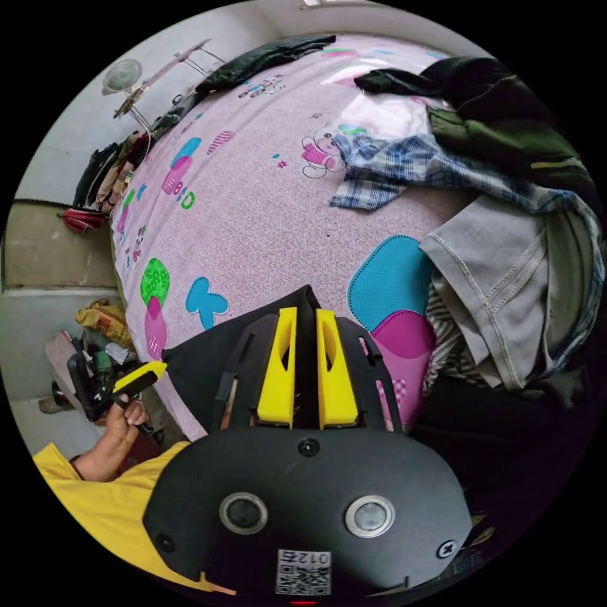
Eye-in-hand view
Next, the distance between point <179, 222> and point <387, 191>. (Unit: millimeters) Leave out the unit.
415
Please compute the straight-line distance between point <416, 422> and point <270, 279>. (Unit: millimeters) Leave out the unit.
269
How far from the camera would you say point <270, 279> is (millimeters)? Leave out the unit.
246
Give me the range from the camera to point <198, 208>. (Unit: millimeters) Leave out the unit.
294
